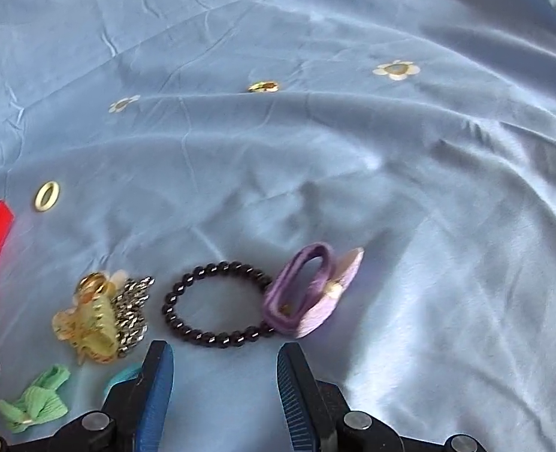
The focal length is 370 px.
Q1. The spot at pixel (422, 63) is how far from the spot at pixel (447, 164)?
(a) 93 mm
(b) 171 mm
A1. b

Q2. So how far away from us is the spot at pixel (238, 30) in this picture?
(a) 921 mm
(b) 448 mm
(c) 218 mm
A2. b

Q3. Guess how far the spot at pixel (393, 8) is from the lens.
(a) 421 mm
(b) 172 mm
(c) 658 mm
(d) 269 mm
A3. a

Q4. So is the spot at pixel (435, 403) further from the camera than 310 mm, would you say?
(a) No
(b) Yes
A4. a

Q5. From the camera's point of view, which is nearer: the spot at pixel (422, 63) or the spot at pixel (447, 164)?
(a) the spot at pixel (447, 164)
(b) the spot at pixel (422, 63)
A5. a

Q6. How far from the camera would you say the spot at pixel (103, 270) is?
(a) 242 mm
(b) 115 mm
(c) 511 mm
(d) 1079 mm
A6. a

